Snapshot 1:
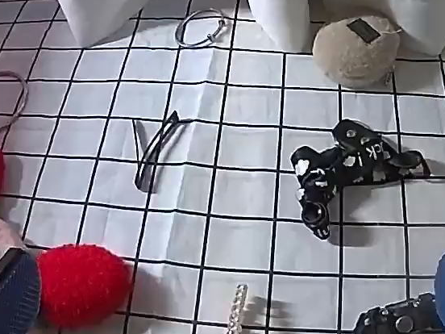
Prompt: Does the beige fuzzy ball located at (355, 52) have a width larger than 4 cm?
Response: Yes.

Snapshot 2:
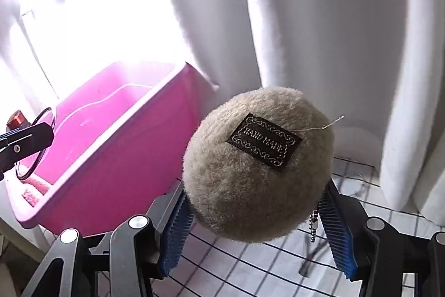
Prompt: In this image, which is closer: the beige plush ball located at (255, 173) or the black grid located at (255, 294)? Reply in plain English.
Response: The beige plush ball is the nearer one.

